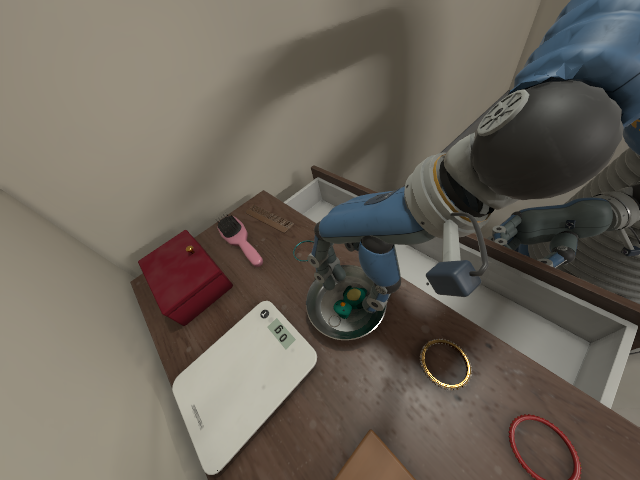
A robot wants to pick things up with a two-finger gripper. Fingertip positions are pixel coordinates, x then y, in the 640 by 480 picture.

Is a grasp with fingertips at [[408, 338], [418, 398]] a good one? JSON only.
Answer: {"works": false, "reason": "misses"}

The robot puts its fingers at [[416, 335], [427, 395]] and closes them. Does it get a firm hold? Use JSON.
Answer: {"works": false, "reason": "slips"}

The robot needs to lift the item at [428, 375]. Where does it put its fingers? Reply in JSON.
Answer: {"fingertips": [[419, 341], [473, 389]]}

